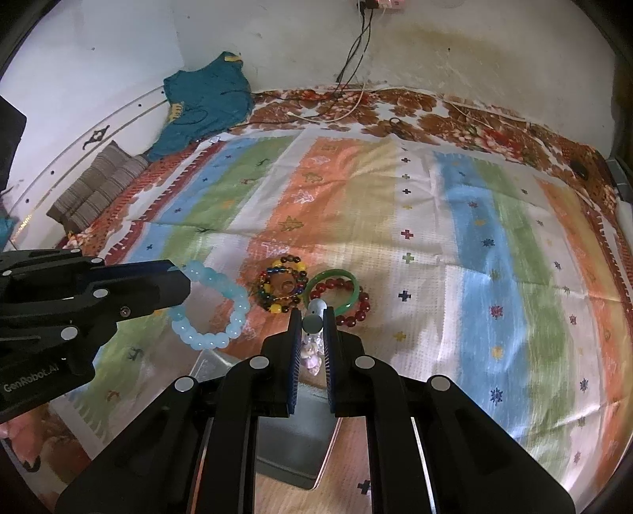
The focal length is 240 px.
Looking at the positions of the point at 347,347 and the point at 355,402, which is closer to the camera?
the point at 355,402

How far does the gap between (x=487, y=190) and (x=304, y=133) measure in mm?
502

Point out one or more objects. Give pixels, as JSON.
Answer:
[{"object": "pale clear-and-pink bead bracelet", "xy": [312, 316]}]

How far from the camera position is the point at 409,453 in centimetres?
4.2

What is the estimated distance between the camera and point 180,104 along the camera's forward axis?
75.3 centimetres

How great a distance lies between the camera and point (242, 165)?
0.546 meters

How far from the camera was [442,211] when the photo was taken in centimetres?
38.2

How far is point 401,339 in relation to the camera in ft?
0.836

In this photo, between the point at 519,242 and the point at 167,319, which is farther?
the point at 519,242

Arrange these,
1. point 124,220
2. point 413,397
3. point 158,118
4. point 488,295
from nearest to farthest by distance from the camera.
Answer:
point 413,397 < point 488,295 < point 124,220 < point 158,118

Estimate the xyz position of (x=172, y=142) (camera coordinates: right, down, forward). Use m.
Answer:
(-0.517, -0.420, 0.695)

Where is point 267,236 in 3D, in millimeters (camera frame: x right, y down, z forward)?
(-76, -35, 374)

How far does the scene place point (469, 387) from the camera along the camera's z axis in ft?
0.677

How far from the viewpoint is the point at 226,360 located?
0.680 ft

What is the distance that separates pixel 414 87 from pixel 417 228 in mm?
720

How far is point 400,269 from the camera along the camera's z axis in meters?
0.315

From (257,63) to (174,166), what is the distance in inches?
24.49

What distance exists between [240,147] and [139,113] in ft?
2.080
